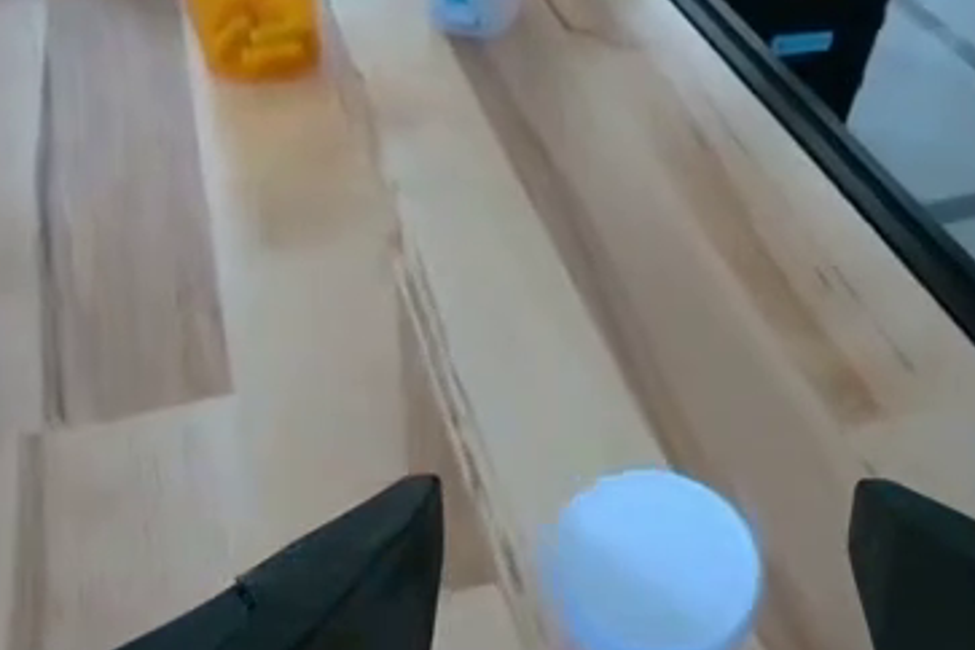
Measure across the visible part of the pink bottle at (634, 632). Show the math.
Actual span ≈ 2.2 cm
Endpoints: (564, 634), (747, 629)
Span in pixels = √((747 - 564)² + (634 - 629)²) = 183 px
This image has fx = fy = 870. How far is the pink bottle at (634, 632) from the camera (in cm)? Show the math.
Distance = focal length × actual span / span in pixels = 870 × 2.2 / 183 = 10.5 cm
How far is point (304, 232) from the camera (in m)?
0.23
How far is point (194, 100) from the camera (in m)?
0.27
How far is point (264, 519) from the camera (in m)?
0.17
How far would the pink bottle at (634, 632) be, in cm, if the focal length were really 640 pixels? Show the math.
Distance = focal length × actual span / span in pixels = 640 × 2.2 / 183 = 7.7 cm
